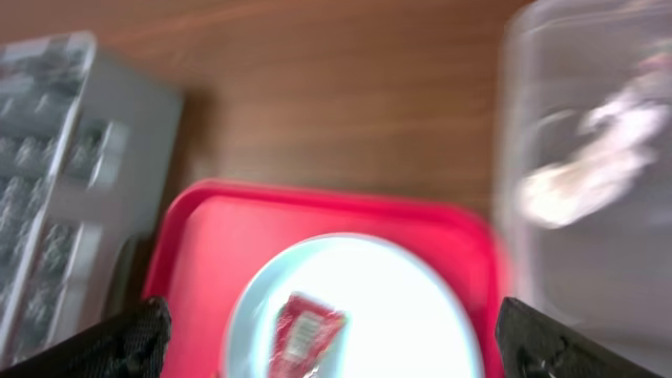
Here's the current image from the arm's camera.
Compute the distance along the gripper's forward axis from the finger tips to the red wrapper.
approx. 0.115 m
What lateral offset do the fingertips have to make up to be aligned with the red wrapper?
0.016 m left
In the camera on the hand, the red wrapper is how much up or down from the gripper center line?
0.124 m down
